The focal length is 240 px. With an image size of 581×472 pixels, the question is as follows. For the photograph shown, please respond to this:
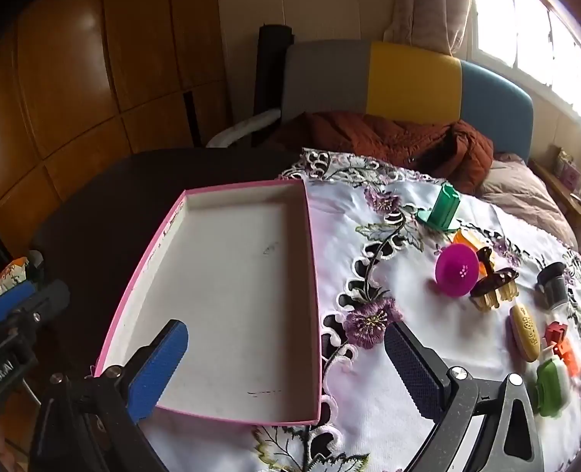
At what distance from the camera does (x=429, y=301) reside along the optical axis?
0.676 ft

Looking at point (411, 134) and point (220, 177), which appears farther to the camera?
point (411, 134)

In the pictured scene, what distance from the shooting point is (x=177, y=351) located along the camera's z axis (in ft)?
0.30

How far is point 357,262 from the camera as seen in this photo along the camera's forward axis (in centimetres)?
25.9

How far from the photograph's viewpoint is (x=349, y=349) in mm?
180

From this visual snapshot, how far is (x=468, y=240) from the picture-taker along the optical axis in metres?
0.24

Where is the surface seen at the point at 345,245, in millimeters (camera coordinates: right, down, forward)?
(65, 11, 275)

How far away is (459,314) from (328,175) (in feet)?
0.99

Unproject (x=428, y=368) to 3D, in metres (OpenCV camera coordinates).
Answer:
(0.051, 0.047, 0.065)

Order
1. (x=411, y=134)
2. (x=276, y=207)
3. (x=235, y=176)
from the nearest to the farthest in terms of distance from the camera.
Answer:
(x=276, y=207) → (x=235, y=176) → (x=411, y=134)

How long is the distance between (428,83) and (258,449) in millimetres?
1058

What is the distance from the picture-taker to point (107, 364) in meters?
0.14

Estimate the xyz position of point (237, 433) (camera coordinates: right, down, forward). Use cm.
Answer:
(-3.8, 14.2, 12.4)

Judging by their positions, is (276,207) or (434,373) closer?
(434,373)

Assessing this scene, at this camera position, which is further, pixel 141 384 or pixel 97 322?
pixel 97 322

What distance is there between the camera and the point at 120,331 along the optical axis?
17.1 centimetres

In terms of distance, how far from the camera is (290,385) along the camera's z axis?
15.3 centimetres

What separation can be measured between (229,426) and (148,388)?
10.7 centimetres

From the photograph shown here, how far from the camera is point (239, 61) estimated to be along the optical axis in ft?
3.68

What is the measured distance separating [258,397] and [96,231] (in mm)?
428

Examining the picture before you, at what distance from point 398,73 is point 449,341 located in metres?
0.93

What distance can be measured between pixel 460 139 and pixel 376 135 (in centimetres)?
26.9

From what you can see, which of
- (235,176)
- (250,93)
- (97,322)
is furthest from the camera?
(250,93)
